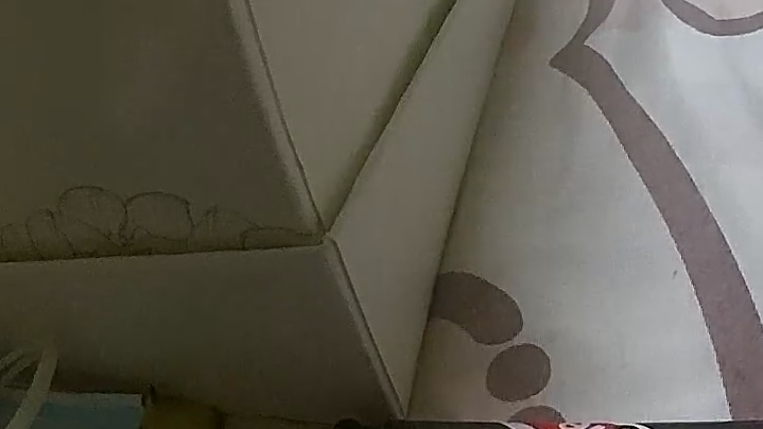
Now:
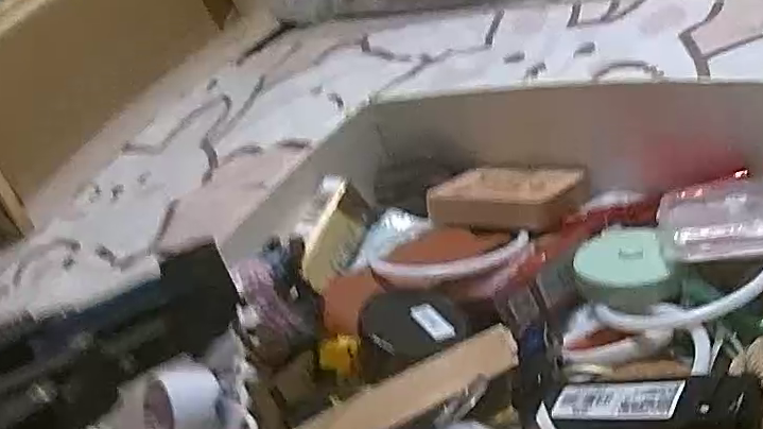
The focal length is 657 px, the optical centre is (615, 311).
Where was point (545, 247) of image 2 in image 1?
out of view
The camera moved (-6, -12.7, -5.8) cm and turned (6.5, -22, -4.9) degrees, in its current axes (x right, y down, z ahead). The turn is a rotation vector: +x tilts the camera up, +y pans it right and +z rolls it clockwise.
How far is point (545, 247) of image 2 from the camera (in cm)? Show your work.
In image 1: out of view, so can't triangulate
Estimated depth ≈ 29.5 cm
